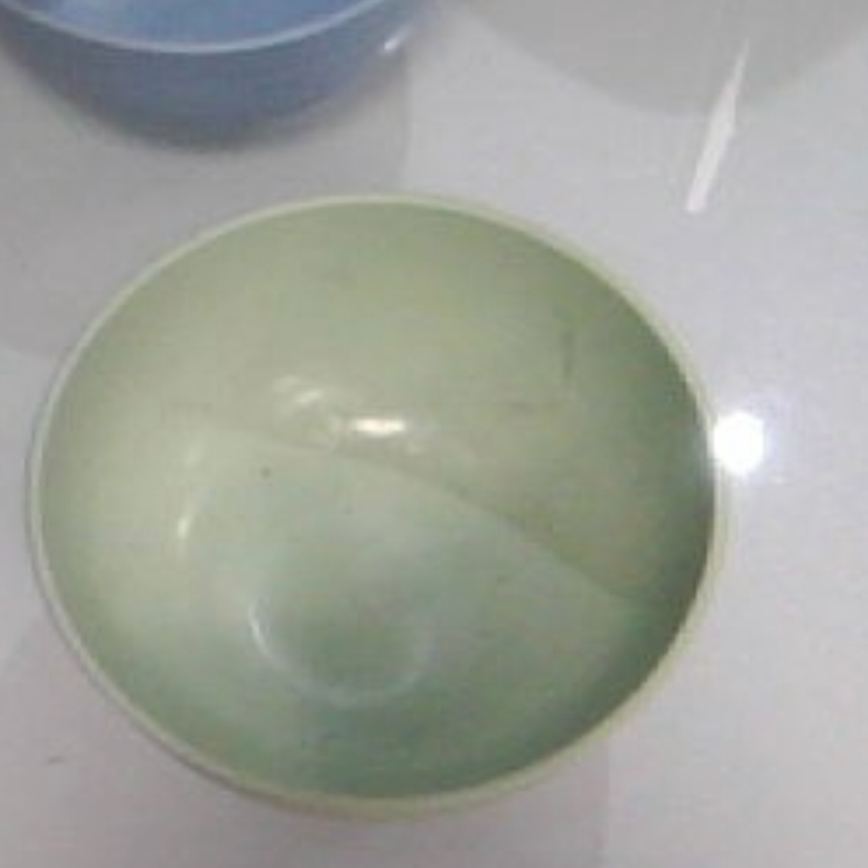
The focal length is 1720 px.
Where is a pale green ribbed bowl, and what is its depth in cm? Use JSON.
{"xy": [372, 498], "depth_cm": 37.6}
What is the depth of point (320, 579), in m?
0.37
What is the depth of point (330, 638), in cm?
36.8
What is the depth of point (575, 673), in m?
0.35
